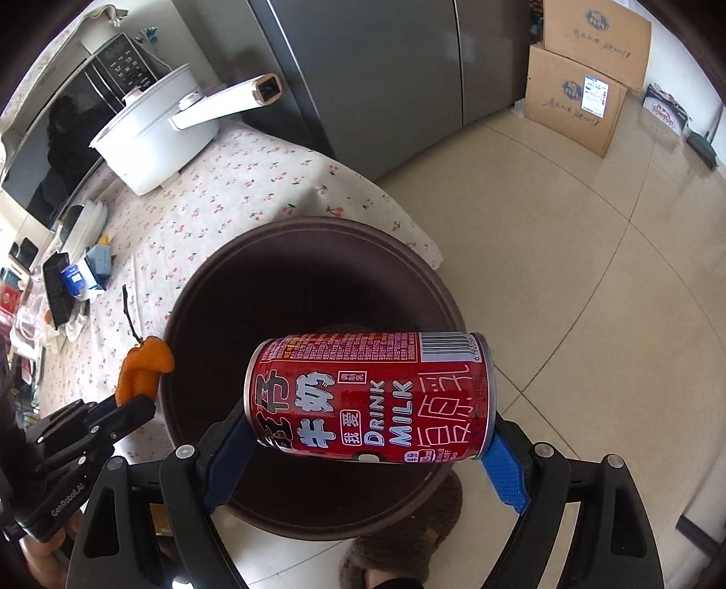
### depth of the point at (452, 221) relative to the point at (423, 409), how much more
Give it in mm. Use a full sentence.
The front-to-back separation from the point at (423, 409) back to the point at (452, 221) is 488 mm.

